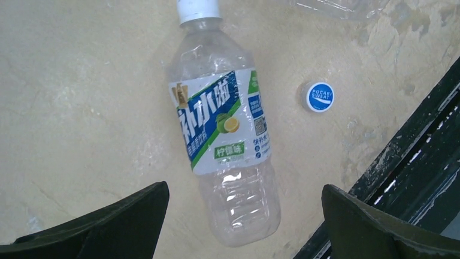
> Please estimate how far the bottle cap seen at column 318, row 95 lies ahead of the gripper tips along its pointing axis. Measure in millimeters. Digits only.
118
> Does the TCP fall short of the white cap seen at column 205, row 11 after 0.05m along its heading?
Yes
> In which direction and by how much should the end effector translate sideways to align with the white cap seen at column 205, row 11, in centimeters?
left 2.9
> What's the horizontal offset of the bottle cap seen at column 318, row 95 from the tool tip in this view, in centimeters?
right 6.5
